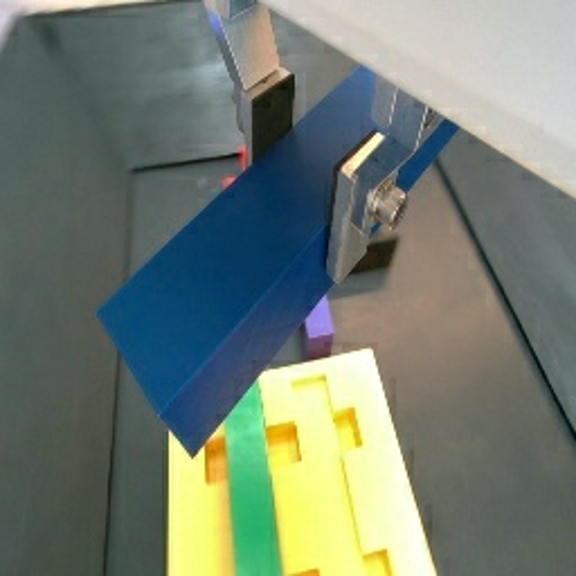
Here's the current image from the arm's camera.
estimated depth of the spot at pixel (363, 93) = 6.9 inches
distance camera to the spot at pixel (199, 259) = 5.2 inches
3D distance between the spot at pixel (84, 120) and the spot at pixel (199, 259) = 22.1 inches
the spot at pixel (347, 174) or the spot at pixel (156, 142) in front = the spot at pixel (347, 174)
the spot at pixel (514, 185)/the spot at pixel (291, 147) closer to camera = the spot at pixel (291, 147)
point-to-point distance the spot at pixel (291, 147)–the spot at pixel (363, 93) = 1.9 inches
